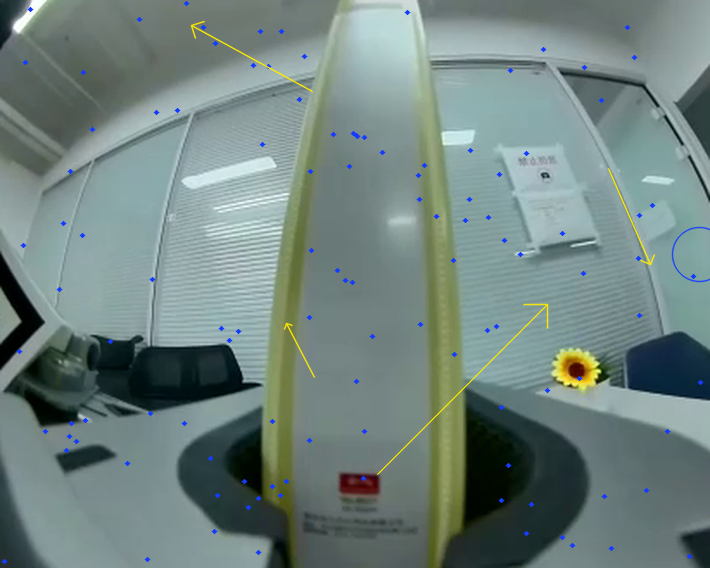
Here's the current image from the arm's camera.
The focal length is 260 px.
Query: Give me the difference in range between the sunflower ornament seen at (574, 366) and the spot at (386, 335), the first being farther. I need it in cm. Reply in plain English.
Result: Looks like 35.7 centimetres.
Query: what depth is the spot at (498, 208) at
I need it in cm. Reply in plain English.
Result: Roughly 89.8 centimetres from the viewpoint.
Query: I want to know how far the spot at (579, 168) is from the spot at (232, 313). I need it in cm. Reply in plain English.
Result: Best guess: 162.9 centimetres.
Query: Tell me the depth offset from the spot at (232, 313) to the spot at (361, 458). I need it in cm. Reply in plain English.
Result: Something like -93.8 centimetres.
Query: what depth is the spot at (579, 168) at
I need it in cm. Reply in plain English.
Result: 85.3 centimetres.
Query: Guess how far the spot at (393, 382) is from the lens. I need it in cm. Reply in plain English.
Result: I'd say 6.6 centimetres.
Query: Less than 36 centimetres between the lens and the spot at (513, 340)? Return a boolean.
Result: false
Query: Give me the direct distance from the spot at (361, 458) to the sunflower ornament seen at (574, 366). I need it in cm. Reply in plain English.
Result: Straight line: 59.2 centimetres.
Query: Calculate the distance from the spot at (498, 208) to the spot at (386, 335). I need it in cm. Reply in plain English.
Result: Estimated: 104.2 centimetres.
